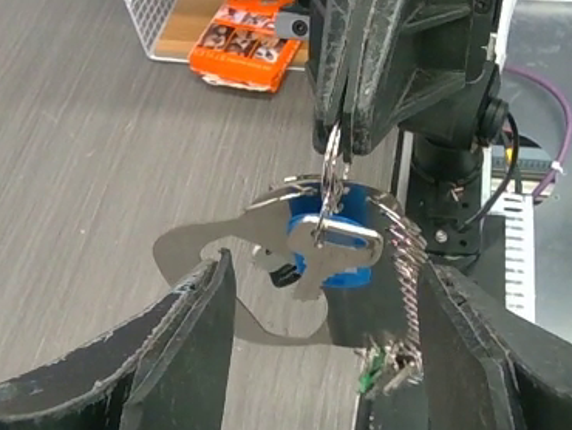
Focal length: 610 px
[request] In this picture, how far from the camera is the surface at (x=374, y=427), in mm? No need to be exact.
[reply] 471 millimetres.
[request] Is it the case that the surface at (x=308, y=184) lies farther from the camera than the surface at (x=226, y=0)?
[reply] No.
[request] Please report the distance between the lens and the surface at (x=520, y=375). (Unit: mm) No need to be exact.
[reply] 75 millimetres.
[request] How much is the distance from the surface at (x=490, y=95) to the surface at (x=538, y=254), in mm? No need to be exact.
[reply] 157 millimetres.
